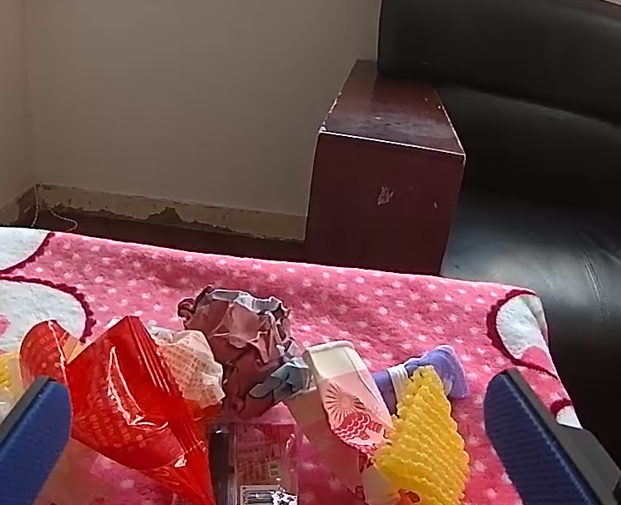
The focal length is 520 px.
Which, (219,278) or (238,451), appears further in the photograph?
(219,278)

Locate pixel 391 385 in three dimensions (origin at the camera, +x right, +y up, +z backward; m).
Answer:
(0.047, -0.077, -0.289)

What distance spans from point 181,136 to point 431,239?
3.154ft

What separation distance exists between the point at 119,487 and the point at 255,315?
12.0 cm

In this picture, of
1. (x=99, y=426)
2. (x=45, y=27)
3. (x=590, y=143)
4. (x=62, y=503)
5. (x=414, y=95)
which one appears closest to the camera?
(x=99, y=426)

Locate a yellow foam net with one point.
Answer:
(426,448)

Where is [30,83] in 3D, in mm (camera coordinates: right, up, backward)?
(-841, 505, -1327)

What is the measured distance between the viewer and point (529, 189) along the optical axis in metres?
1.02

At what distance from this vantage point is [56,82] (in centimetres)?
132.0

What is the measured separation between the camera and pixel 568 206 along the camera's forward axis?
0.98 metres

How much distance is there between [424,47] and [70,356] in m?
1.01

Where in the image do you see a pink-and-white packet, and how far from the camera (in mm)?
[351,415], 252 mm

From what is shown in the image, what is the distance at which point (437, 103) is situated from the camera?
33.07 inches

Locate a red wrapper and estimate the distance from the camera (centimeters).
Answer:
[134,406], 18.2 centimeters

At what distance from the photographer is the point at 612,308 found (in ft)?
2.23

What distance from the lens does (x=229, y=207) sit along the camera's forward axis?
1.49m

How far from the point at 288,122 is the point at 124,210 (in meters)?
0.58

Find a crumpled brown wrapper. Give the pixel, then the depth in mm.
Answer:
(243, 331), 262 mm

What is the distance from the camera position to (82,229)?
4.717 ft

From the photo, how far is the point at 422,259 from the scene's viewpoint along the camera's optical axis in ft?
2.12

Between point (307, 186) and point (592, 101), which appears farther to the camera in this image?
point (307, 186)

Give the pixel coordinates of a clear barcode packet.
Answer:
(243, 498)
